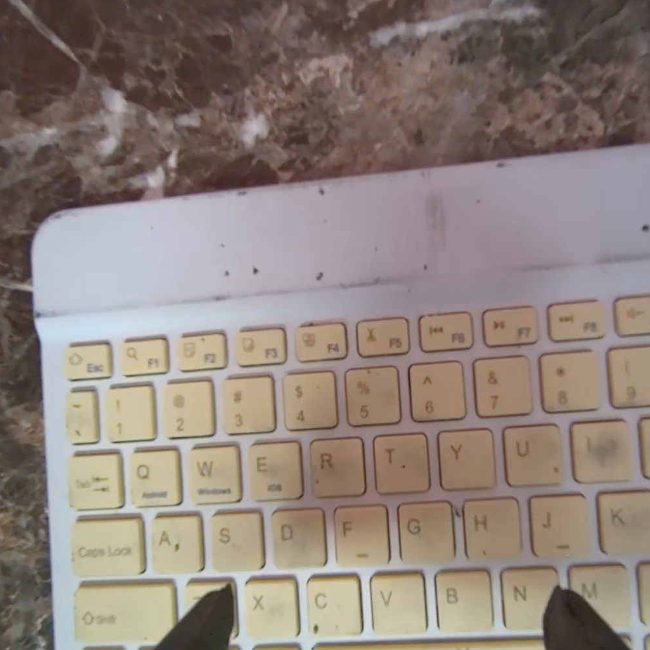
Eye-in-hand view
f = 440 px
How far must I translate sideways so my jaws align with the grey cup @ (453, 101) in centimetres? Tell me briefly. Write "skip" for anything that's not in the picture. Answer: skip
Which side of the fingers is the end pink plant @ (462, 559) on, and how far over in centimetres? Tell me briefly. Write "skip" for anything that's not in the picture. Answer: skip
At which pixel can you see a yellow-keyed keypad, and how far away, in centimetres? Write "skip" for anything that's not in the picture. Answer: (510, 446), 11.5 centimetres
